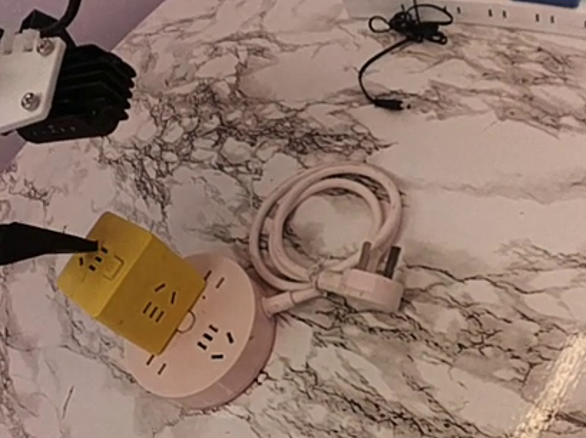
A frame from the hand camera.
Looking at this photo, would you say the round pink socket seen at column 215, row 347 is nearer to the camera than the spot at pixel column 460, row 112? yes
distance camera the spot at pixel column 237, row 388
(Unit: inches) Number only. 11.2
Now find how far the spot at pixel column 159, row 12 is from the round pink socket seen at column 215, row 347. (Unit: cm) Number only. 58.5
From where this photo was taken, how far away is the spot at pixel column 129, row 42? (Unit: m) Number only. 0.670
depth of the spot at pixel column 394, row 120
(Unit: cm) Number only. 37.3
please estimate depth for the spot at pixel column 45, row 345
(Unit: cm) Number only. 38.8
